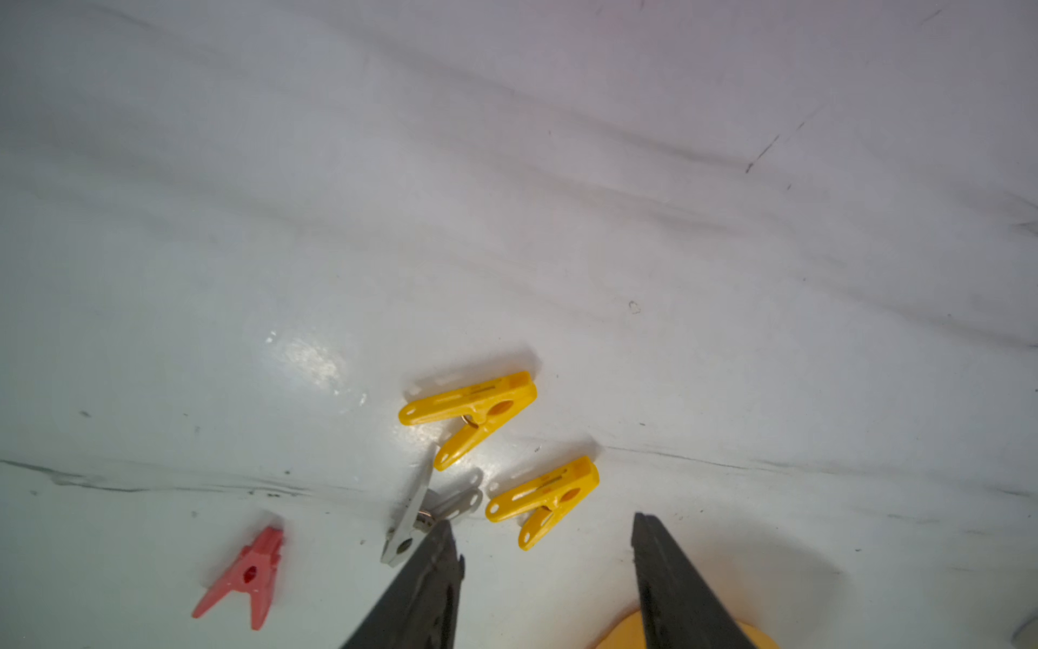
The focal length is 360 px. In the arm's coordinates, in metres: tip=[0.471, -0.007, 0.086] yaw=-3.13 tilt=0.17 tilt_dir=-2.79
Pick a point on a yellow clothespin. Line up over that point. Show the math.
Yellow clothespin: at (492, 402)
Where the gripper would land: (506, 389)
Gap right in the image ≈ -0.006 m
Gap up in the image ≈ -0.005 m
Image right, in the arm's axes = (cos(yaw), sin(yaw)) = (cos(-3.13), sin(-3.13)) = (-1.000, -0.012)
Image up, in the arm's axes = (-sin(yaw), cos(yaw)) = (0.012, -1.000)
Move = gap right × image right + gap up × image up = -0.006 × (-1.000, -0.012) + (-0.005) × (0.012, -1.000) = (0.006, 0.005) m
New position = tip + move = (0.471, -0.007) + (0.006, 0.005) = (0.477, -0.002) m
Length of the move = √(0.006² + 0.005²) = 0.008 m
Lined up to begin with (within 0.02 m)? 0.008 < 0.02, so yes
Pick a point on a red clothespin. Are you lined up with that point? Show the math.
Red clothespin: at (250, 575)
Where the gripper would land: (506, 389)
Gap right in the image ≈ -0.124 m
Gap up in the image ≈ -0.086 m
Image right, in the arm's axes = (cos(yaw), sin(yaw)) = (cos(-3.13), sin(-3.13)) = (-1.000, -0.012)
Image up, in the arm's axes = (-sin(yaw), cos(yaw)) = (0.012, -1.000)
Move = gap right × image right + gap up × image up = -0.124 × (-1.000, -0.012) + (-0.086) × (0.012, -1.000) = (0.123, 0.087) m
New position = tip + move = (0.471, -0.007) + (0.123, 0.087) = (0.594, 0.080) m
Length of the move = √(0.123² + 0.087²) = 0.151 m
Lined up (within 0.02 m)? 0.151 ≥ 0.02, so no
